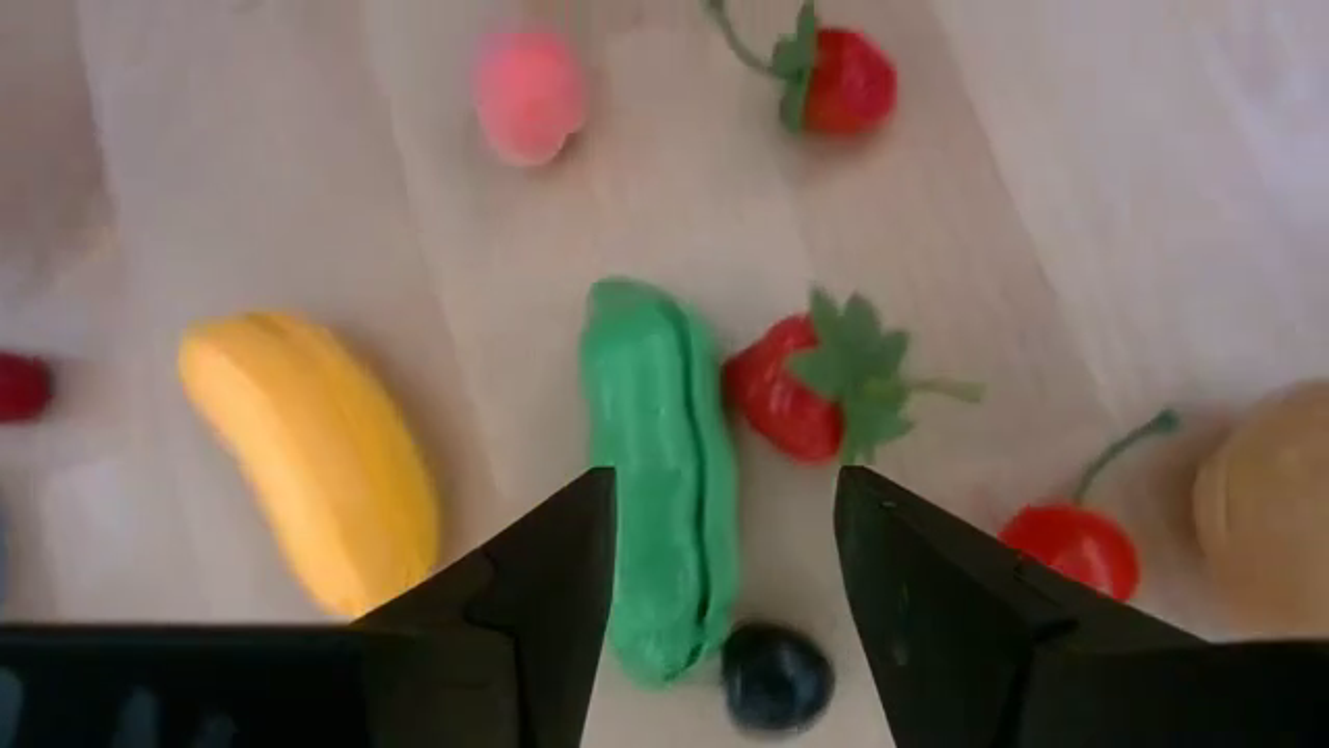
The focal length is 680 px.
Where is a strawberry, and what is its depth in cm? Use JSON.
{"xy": [800, 391], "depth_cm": 13.2}
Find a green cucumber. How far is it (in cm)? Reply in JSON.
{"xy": [663, 468], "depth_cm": 13.7}
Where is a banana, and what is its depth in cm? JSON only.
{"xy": [312, 451], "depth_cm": 14.8}
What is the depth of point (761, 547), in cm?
15.6
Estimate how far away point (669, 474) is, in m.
0.137
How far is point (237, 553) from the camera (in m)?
0.182
